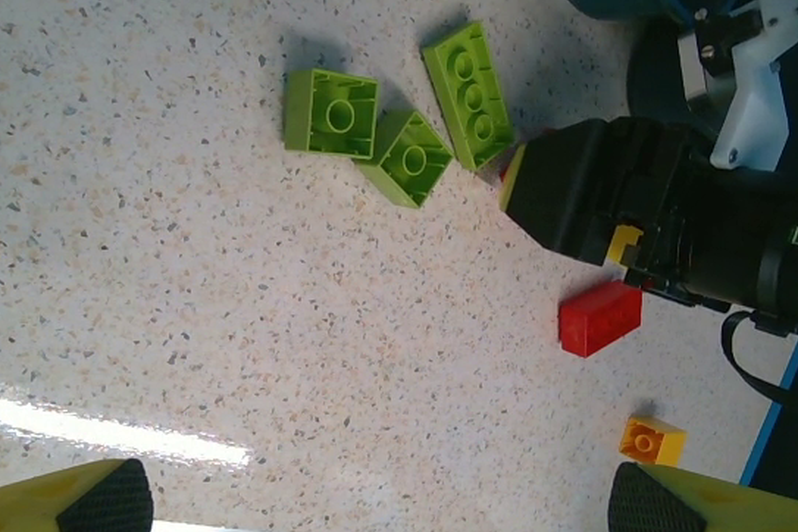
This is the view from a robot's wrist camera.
If tape were laid horizontally from the left edge of the picture, which would it reach using less tape, the green lego at (457, 62) or the red lego at (601, 315)?
the green lego
Suppose something hits the red lego at (601, 315) on the side next to the green lego at (457, 62). Does the red lego at (601, 315) move left or right in the image?
right
